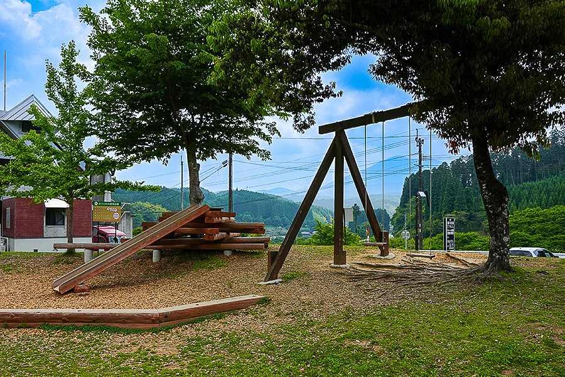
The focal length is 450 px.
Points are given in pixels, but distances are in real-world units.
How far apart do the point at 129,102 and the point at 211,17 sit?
3.30 metres

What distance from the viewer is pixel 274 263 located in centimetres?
923

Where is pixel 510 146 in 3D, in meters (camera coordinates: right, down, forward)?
(4.04, -0.74, 7.89)

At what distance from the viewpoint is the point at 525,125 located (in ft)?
24.0

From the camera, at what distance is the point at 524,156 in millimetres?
54344

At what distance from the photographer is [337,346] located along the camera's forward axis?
5262 mm

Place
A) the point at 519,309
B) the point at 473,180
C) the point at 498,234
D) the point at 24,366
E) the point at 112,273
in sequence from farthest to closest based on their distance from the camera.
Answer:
the point at 473,180 → the point at 112,273 → the point at 498,234 → the point at 519,309 → the point at 24,366

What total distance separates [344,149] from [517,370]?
6748 millimetres

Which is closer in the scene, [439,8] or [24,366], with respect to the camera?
[24,366]

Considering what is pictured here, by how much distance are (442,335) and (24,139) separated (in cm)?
1376

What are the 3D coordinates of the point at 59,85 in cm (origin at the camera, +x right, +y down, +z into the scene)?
(-726, -334, 1451)

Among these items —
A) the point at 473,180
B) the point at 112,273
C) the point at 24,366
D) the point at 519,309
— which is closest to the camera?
the point at 24,366

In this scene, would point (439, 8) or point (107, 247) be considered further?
point (107, 247)

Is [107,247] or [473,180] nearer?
[107,247]

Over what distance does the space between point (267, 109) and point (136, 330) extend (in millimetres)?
8407

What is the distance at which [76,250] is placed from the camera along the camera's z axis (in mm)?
27422

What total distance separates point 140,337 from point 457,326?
422 centimetres

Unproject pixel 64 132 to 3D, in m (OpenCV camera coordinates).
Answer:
(-7.03, -1.80, 14.42)

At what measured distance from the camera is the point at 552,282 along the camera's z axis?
315 inches

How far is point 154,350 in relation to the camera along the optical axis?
553 centimetres

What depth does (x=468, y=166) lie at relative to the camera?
55.9 m

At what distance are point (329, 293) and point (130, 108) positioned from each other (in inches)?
334

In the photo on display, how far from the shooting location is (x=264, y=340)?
569cm
